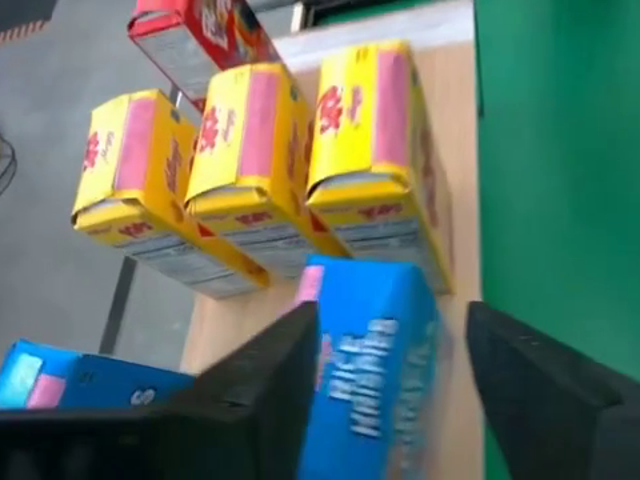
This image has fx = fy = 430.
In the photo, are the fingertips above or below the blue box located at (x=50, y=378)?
Above

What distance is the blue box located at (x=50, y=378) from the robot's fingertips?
5.6 in

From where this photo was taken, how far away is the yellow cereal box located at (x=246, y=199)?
6.7 in

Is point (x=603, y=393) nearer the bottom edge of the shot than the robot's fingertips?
Yes

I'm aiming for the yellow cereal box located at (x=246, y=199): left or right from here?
Left

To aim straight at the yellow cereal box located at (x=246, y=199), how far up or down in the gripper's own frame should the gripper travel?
0.5 in up

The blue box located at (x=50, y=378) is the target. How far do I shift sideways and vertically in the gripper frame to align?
5.0 in left and 1.9 in down

